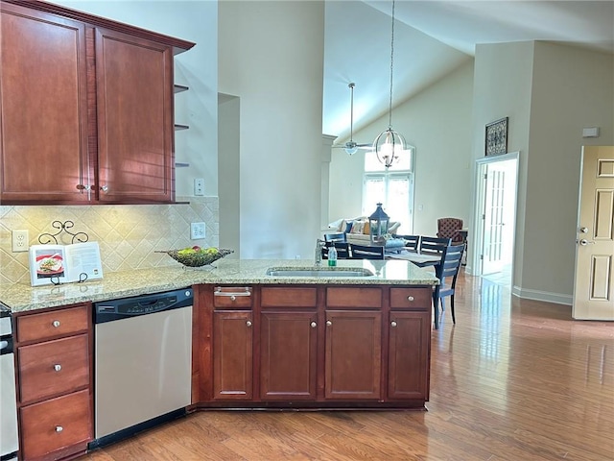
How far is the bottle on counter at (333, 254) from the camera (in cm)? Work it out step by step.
Endpoints: (332, 242), (332, 267)
True span ≈ 17.3 cm
Span in the image = 267 − 242 = 25 px
Focal length ≈ 440 px
Depth = focal length × true span ÷ span in the image = 440 × 17.3 ÷ 25 = 304.5 cm
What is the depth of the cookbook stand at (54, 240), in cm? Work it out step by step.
Endpoints: (87, 233), (53, 283)
True span ≈ 35.6 cm
Span in the image = √((87 − 53)² + (283 − 233)²) = 60 px
Depth = focal length × true span ÷ span in the image = 440 × 35.6 ÷ 60 = 261.1 cm
